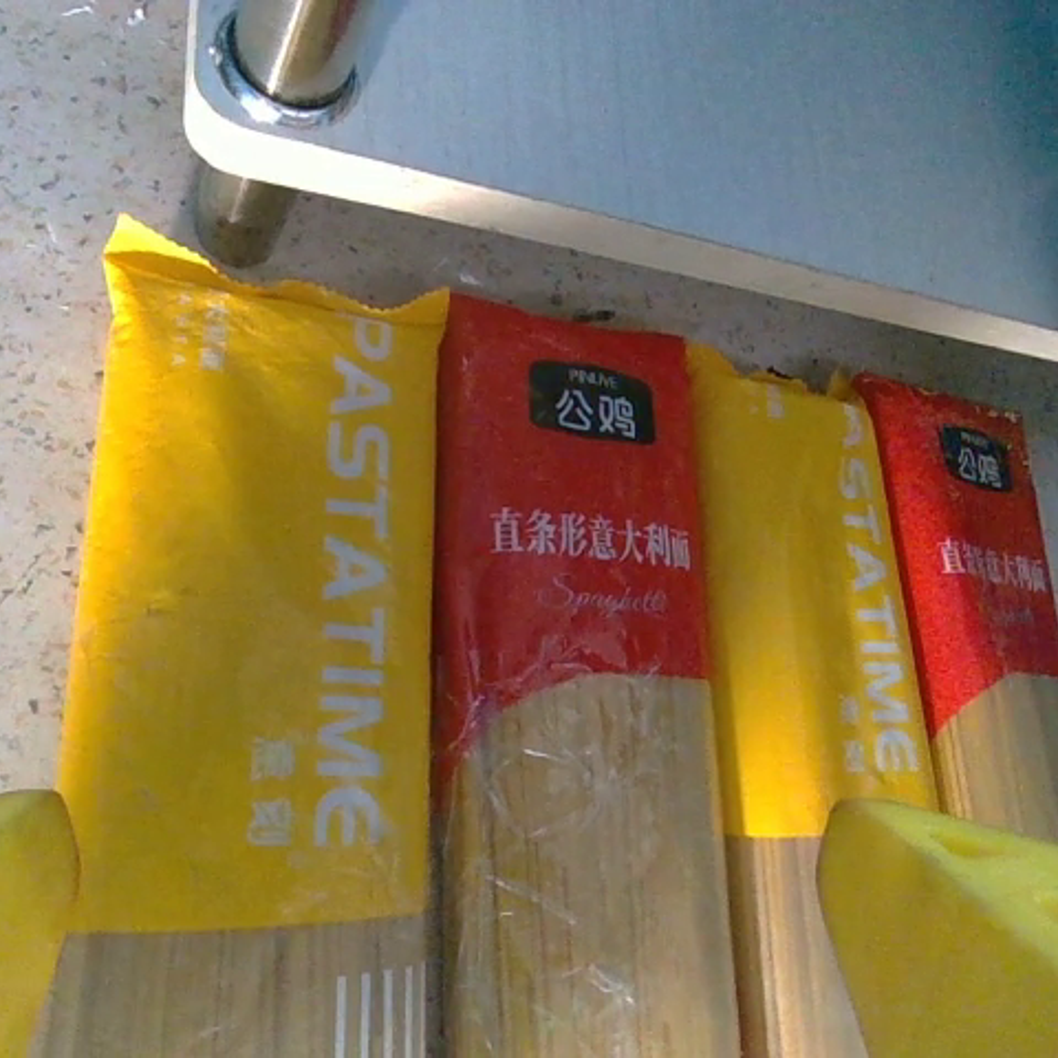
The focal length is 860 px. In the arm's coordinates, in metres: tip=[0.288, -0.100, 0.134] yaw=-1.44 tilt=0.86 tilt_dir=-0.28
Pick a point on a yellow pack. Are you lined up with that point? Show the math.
Yellow pack: pixel (243, 750)
Where the gripper would land if lowered straight down: (247, 813)
Error right in the picture ≈ -0.002 m
Error up in the picture ≈ 0.013 m
Picture right, in the arm's axes = (cos(yaw), sin(yaw)) = (cos(-1.44), sin(-1.44)) = (0.130, -0.991)
Picture up, in the arm's axes = (-sin(yaw), cos(yaw)) = (0.991, 0.130)
Move = error right · picture right + error up · picture up = -0.002 · (0.130, -0.991) + 0.013 · (0.991, 0.130) = (0.013, 0.004) m
Goal = tip + move = (0.288, -0.100) + (0.013, 0.004) = (0.301, -0.096) m
Length of the move = √(0.013² + 0.004²) = 0.014 m
Lined up (within 0.02 m)? 0.014 < 0.02, so yes
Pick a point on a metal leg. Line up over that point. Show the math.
Metal leg: pixel (292, 49)
Where the gripper would land if lowered straight down: (247, 813)
Error right in the picture ≈ -0.013 m, ignoring height (the point only appears right of the landing spot because of the viewpoint)
Error up in the picture ≈ 0.146 m
Picture right, in the arm's axes = (cos(yaw), sin(yaw)) = (cos(-1.44), sin(-1.44)) = (0.130, -0.991)
Picture up, in the arm's axes = (-sin(yaw), cos(yaw)) = (0.991, 0.130)
Move = error right · picture right + error up · picture up = -0.013 · (0.130, -0.991) + 0.146 · (0.991, 0.130) = (0.143, 0.032) m
Goal = tip + move = (0.288, -0.100) + (0.143, 0.032) = (0.431, -0.068) m
Length of the move = √(0.143² + 0.032²) = 0.147 m
Lined up already (within 0.02 m)? 0.147 ≥ 0.02, so no
